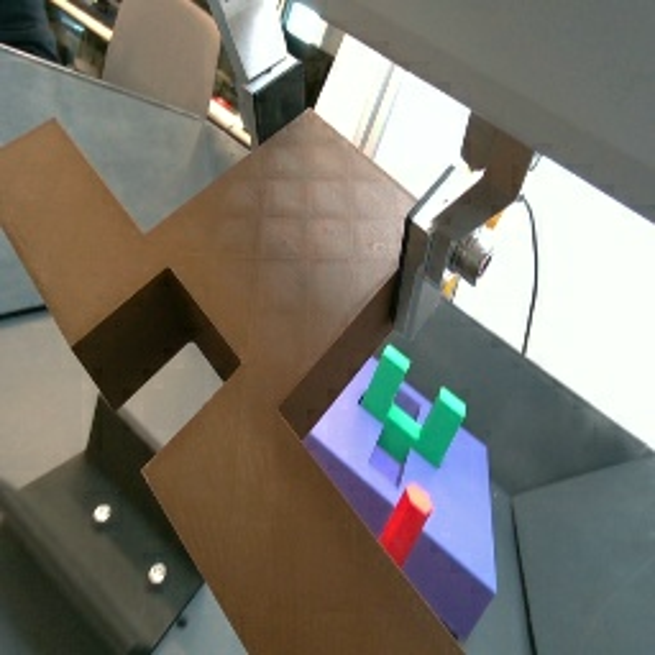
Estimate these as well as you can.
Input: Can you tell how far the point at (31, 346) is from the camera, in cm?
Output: 36.2
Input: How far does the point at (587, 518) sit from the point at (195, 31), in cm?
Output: 196.2
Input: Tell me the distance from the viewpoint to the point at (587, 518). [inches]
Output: 19.5
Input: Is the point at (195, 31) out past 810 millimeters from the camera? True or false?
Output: true
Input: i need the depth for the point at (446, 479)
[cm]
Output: 43.4
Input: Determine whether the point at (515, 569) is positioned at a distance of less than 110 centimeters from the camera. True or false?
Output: true
